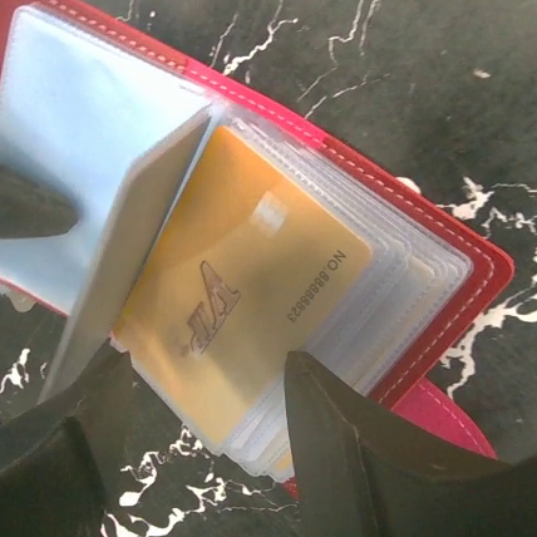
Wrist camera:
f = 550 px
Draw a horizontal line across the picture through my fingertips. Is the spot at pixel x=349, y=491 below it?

Yes.

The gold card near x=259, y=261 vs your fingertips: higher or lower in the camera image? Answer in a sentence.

The gold card near x=259, y=261 is higher in the camera image.

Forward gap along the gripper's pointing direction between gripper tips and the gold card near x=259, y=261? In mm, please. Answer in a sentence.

The forward offset of the gold card near x=259, y=261 from the gripper's fingertips along the approach axis is 20mm.

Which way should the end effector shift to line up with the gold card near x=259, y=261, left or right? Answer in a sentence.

The side of the gripper that the gold card near x=259, y=261 is on is the right.

